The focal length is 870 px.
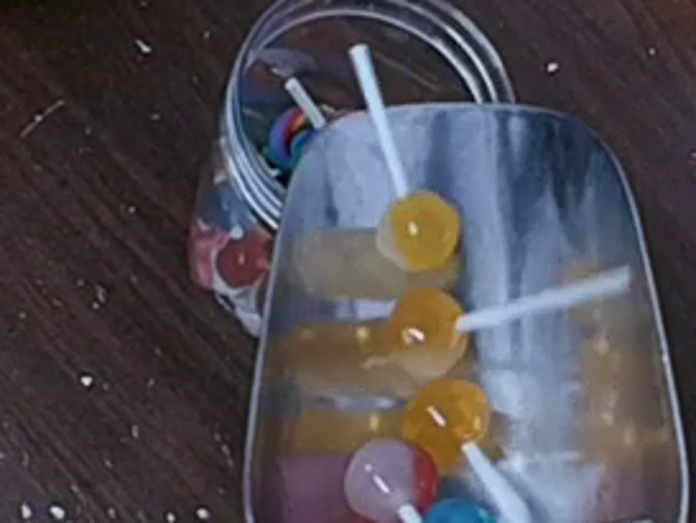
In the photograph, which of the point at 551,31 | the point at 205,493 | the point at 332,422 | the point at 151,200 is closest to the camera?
the point at 332,422

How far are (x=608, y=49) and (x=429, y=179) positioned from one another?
23.4cm

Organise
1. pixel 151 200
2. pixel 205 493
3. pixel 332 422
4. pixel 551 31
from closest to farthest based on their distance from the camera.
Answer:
pixel 332 422 < pixel 205 493 < pixel 151 200 < pixel 551 31

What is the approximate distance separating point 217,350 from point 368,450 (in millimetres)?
158

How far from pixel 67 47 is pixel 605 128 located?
0.687 feet

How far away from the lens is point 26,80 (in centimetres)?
28.3

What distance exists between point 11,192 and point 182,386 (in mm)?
85

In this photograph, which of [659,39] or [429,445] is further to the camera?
[659,39]

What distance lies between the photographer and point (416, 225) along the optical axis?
143mm

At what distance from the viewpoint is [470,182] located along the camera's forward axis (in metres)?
0.146

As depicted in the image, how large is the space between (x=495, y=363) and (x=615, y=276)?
2.4 centimetres

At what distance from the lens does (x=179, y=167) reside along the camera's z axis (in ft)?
0.948

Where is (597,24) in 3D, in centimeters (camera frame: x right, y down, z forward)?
(10.5, -10.2, 34.9)

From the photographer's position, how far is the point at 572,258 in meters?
0.138

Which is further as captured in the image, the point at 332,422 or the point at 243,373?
the point at 243,373

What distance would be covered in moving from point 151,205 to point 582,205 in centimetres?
17.7

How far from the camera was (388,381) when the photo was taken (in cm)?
13.2

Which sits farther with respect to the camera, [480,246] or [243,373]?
[243,373]

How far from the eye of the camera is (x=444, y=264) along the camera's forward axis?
0.142 meters

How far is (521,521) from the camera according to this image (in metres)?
0.116

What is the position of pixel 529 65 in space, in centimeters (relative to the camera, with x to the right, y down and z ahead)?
(7.1, -7.9, 33.4)

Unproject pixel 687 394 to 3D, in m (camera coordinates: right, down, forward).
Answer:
(0.130, 0.052, 0.313)

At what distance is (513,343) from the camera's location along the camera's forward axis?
0.441ft
